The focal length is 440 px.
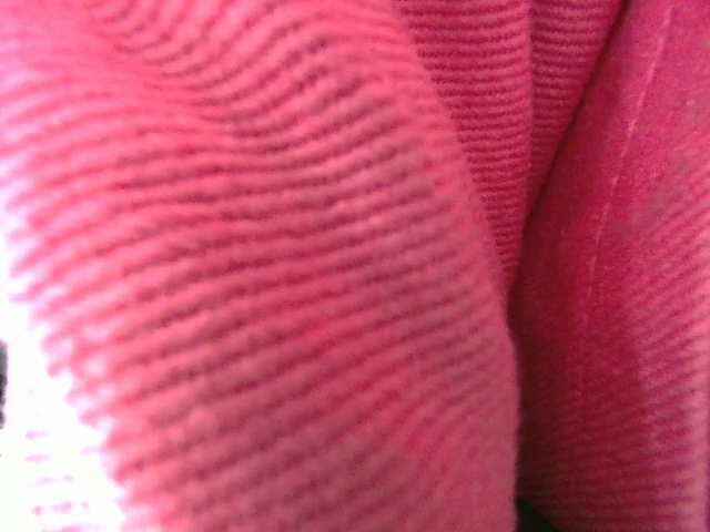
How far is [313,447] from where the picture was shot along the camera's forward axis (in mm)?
44

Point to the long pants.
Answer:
(277, 277)
